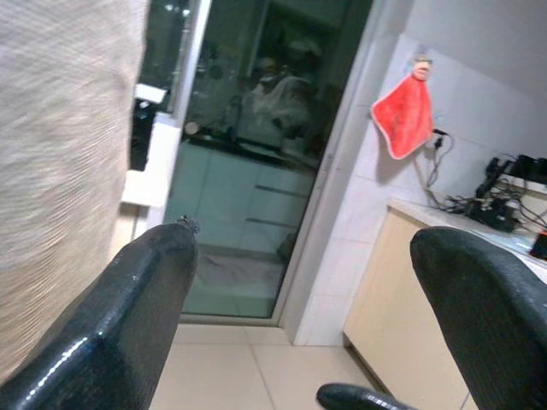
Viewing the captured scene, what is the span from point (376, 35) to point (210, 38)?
54.1 centimetres

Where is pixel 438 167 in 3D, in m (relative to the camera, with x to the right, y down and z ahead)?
(0.597, -0.137, 1.274)

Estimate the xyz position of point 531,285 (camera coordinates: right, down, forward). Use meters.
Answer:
(0.048, 0.015, 0.065)

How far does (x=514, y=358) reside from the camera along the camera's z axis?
0.206 feet

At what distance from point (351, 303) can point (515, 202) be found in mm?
706

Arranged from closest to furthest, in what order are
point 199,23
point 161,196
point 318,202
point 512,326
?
1. point 512,326
2. point 161,196
3. point 199,23
4. point 318,202

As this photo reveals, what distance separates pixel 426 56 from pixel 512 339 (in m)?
1.25

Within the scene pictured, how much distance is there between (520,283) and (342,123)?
1.22m

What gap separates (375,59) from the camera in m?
1.14

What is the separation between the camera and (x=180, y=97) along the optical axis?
98.2cm

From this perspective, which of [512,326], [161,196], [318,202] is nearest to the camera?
[512,326]

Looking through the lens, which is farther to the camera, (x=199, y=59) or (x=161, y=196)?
(x=199, y=59)

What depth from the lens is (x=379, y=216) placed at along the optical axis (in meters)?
1.29

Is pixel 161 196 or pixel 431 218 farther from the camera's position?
pixel 431 218

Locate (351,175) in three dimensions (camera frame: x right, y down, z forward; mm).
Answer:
(260, -101, 1191)

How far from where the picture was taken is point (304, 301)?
1.34 meters

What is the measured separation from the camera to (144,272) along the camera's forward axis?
68 millimetres

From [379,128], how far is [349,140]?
10.9 centimetres

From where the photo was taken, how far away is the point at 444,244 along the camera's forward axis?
86 mm

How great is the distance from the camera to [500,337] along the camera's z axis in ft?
0.22

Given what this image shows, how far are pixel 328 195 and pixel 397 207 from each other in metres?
0.25

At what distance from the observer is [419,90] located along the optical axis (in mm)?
1114
